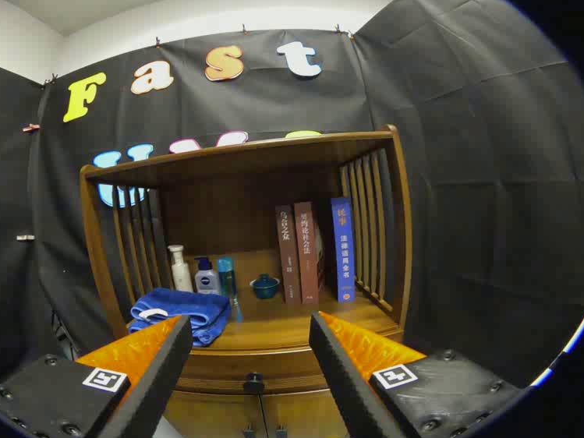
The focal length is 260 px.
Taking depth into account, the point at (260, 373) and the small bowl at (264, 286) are 268 mm apart.
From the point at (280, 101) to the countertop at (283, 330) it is 1083 mm.
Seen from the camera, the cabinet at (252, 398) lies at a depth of 348 mm.
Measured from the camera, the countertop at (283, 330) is 452 mm away.
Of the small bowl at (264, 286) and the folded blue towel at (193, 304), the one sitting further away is the small bowl.
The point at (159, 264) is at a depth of 628 mm.
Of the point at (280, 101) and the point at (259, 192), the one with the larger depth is the point at (280, 101).
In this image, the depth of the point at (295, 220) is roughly 566 mm.
